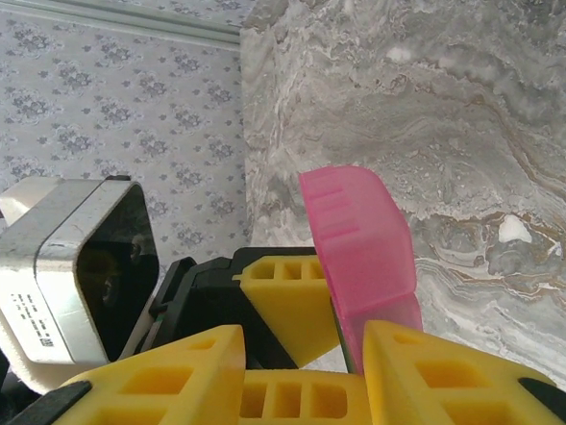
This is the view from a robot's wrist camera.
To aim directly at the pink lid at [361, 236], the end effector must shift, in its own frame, up.
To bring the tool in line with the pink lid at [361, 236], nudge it right.
